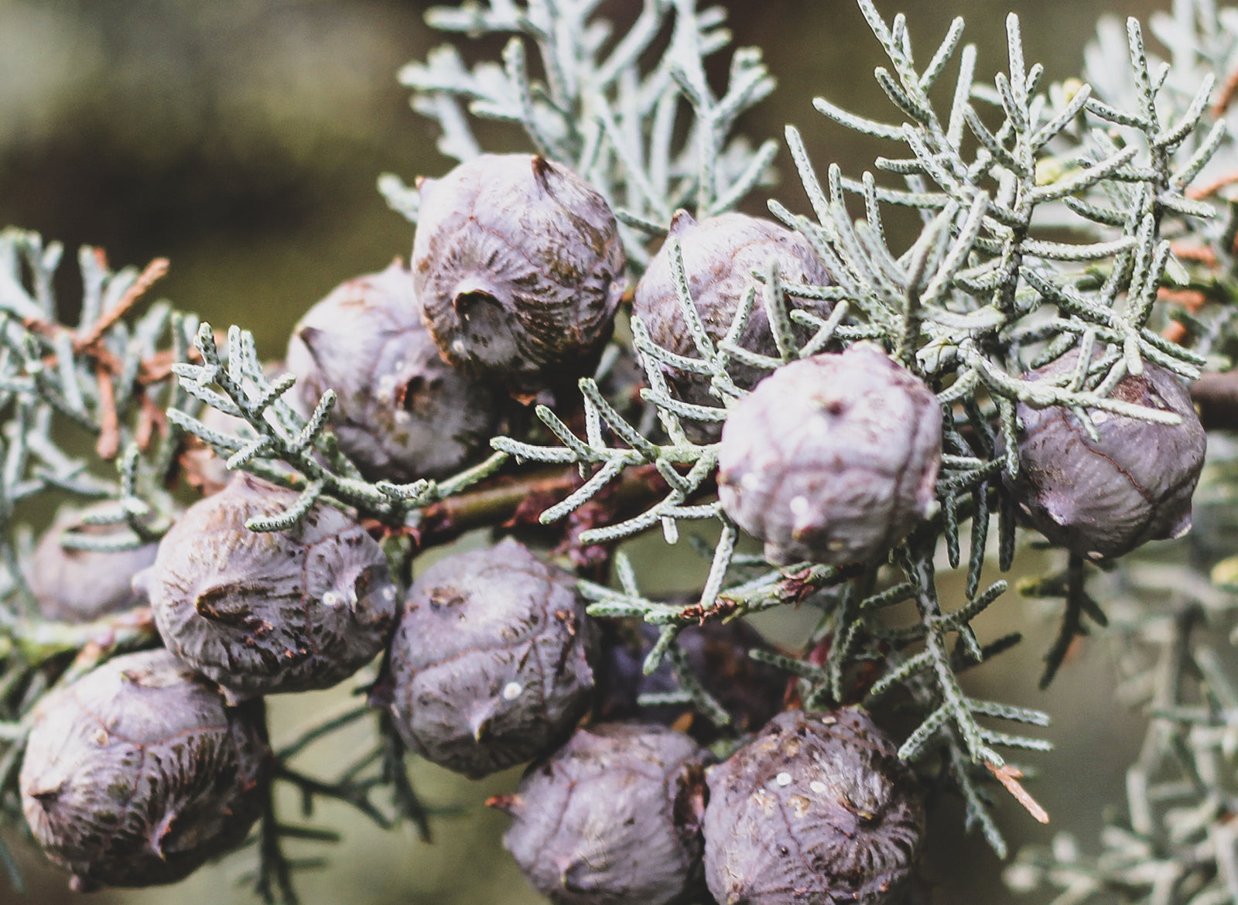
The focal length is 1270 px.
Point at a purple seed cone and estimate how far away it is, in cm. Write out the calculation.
Location: (270, 595)
Opposite edges: (146, 570), (394, 619)
Size in pixels = sqrt((394 - 146)**2 + (619 - 570)**2) = 253 px
Real size ~ 2.3 cm
Distance = focal length * real size / size in pixels = 1270 * 2.3 / 253 = 11.5 cm
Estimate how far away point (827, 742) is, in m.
0.115
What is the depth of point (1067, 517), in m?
0.108
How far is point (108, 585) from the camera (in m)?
0.145
